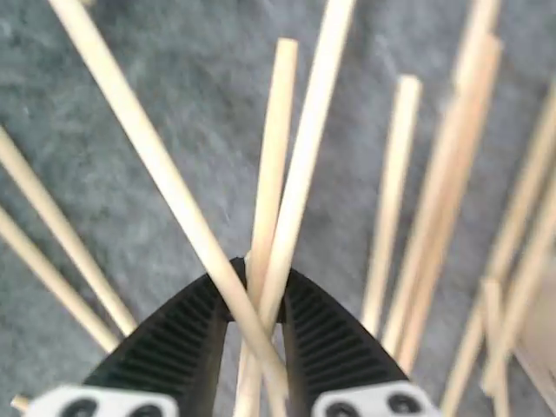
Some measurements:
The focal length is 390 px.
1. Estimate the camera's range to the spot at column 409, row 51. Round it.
roughly 11 cm
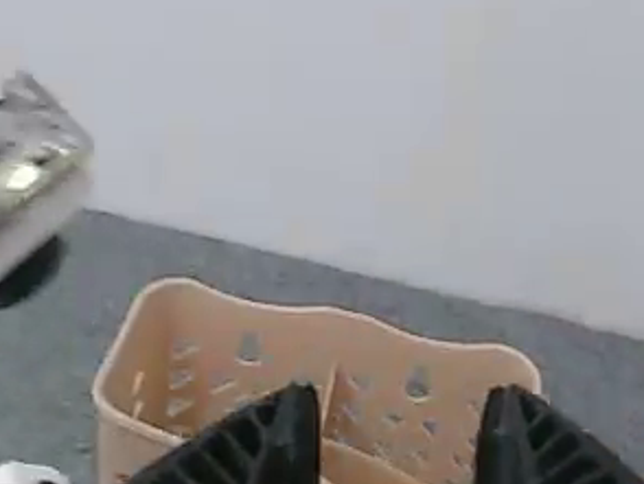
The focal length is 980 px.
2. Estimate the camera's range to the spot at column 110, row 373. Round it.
roughly 34 cm
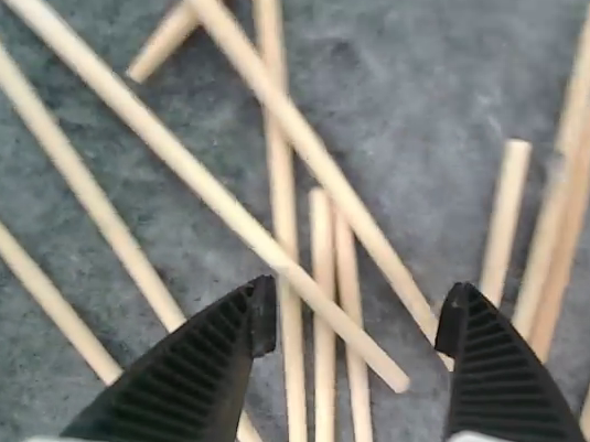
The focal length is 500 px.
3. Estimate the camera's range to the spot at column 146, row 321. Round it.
roughly 14 cm
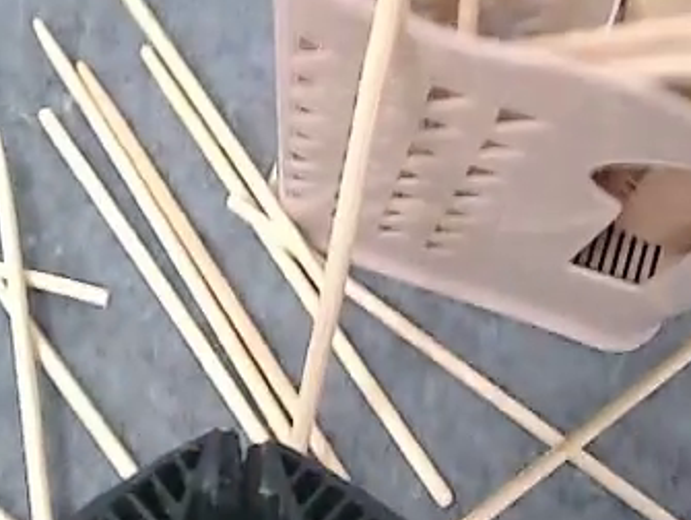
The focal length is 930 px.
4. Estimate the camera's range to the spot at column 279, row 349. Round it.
roughly 31 cm
